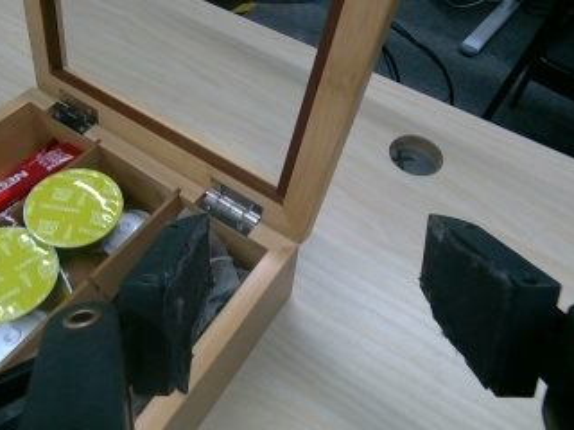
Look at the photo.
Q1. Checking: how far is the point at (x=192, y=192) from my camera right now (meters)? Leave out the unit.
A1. 0.235

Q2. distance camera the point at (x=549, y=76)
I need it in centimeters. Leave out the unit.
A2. 86.3

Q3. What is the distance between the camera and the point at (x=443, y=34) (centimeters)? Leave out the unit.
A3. 157.4

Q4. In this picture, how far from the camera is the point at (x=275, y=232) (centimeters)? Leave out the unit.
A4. 22.4

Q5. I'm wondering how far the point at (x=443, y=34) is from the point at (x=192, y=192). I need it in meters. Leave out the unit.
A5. 1.669

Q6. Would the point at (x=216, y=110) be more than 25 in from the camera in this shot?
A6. no

